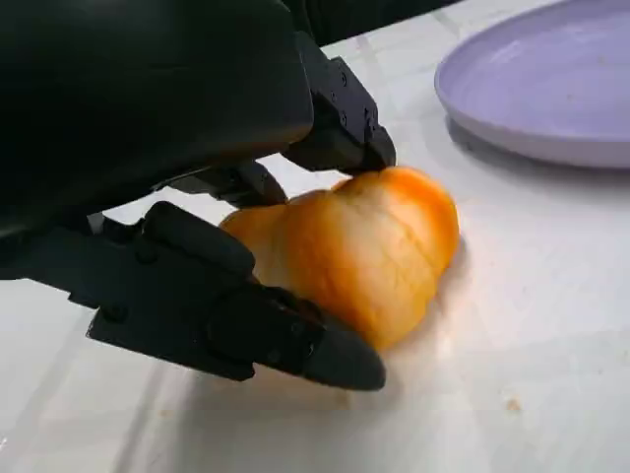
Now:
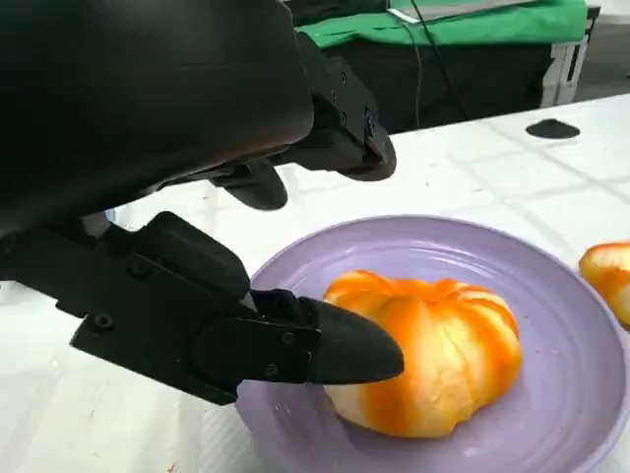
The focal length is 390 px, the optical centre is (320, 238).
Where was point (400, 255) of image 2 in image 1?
[606, 32]
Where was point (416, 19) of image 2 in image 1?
out of view
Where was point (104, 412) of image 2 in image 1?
[323, 180]
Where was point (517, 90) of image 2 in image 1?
out of view
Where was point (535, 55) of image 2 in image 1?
out of view
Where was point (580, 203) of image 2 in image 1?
out of view
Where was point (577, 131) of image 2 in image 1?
out of view
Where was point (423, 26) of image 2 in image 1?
out of view
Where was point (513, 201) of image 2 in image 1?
out of view
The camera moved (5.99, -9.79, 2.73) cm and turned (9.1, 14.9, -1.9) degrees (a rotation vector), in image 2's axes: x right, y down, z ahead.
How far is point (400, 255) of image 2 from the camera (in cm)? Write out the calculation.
Match in image 1: (606, 32)
Lens distortion: small
Without the rotation = (606, 32) rotated by (-9.1, -14.9, 1.9) degrees = (465, 133)
Shift in y = 133 − 255 = -122 px
Pixels from centre = 133 − 238 = -105 px
Depth = (focal length × move down − pixels from centre × move ahead) ÷ shift = (390 × (-9.79) − (-105) × 2.73) ÷ (-122) = (-3818.1 − (-286.65)) ÷ (-122) = -3531.45 ÷ (-122) = 28.9 cm
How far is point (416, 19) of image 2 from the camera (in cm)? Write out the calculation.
Match in image 1: out of view, so can't triangulate
Depth ≈ 68.7 cm
